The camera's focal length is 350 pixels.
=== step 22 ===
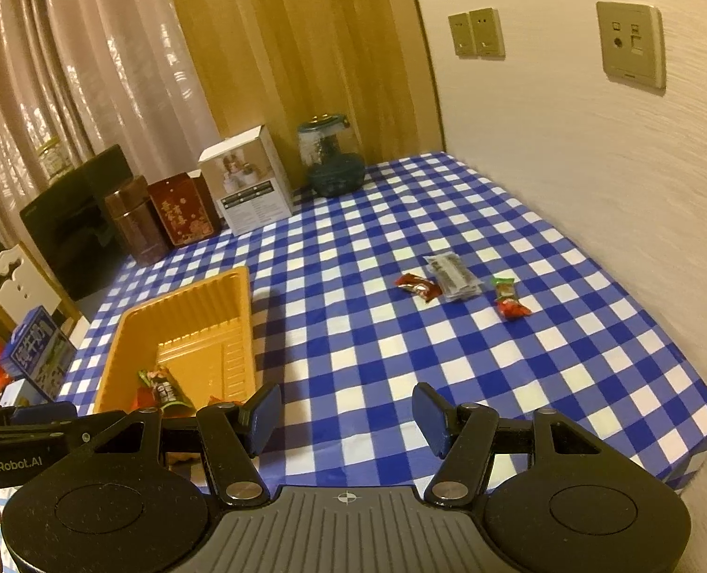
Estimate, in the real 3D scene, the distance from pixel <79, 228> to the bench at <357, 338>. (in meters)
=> Around 0.919 metres, point to point.
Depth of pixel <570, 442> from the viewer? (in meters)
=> Estimated at 0.070 metres.
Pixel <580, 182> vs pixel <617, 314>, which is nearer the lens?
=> Going with pixel <617, 314>.
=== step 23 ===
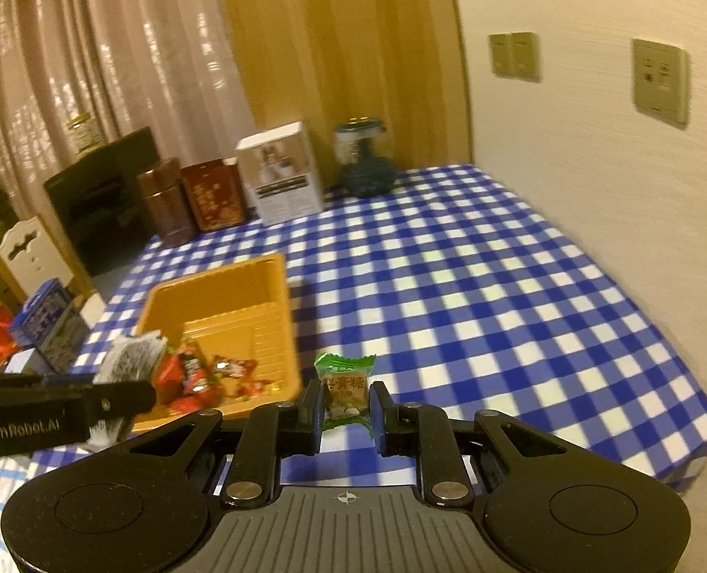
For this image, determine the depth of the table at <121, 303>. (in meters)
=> Somewhere near 0.582 metres.
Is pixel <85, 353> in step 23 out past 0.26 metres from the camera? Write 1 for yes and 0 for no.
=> 1
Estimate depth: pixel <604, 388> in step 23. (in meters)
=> 0.282 metres, roughly.
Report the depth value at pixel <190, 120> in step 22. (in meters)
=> Close to 1.368 metres.
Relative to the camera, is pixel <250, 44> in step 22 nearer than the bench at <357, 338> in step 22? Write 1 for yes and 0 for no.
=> 0
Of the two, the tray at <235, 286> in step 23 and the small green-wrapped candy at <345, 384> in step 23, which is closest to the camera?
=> The small green-wrapped candy is nearer.
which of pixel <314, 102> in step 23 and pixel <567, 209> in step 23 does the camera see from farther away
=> Pixel <314, 102> in step 23, by depth.
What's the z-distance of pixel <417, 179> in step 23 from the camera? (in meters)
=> That's 0.784 metres.
